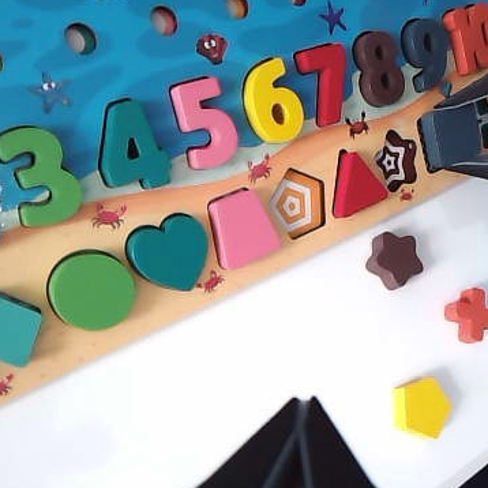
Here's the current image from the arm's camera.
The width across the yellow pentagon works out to 3.4 centimeters.
